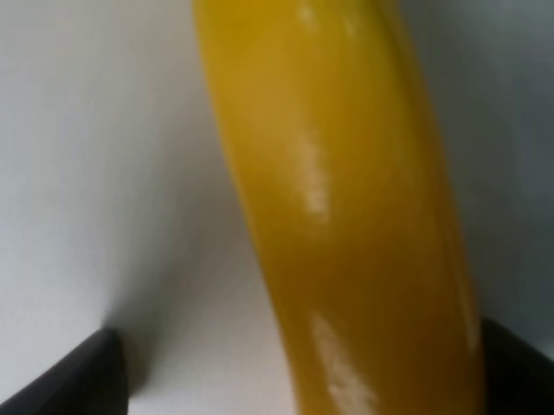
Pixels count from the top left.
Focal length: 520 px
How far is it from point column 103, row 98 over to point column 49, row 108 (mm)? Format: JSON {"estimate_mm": 11}
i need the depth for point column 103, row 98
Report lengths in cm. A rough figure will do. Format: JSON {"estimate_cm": 10}
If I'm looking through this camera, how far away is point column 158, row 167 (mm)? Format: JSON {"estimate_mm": 109}
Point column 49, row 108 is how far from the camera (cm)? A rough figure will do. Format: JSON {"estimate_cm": 11}
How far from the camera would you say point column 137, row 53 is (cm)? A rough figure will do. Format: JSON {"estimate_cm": 10}
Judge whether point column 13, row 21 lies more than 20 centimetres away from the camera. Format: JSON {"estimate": false}
